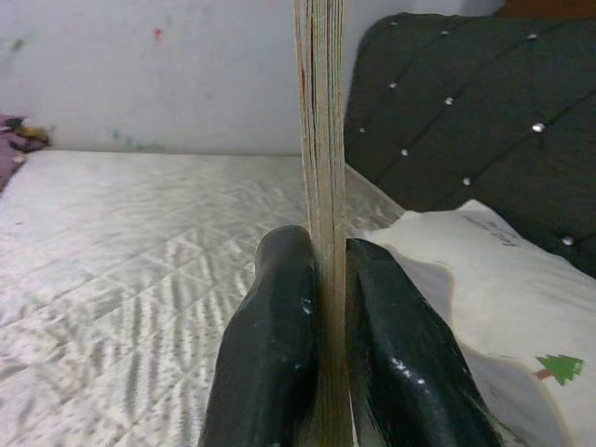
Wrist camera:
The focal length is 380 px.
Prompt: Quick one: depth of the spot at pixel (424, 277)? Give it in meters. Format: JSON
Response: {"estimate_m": 0.700}

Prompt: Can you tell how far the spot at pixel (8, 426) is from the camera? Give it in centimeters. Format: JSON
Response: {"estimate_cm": 45.3}

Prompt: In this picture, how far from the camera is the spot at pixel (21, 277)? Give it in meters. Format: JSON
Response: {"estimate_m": 0.680}

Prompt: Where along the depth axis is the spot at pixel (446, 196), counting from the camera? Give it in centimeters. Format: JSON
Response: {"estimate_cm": 103.4}

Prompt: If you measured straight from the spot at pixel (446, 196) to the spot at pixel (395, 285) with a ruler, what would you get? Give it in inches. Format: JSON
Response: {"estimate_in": 40.8}

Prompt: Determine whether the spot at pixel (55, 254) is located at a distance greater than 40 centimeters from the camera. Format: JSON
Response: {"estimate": true}

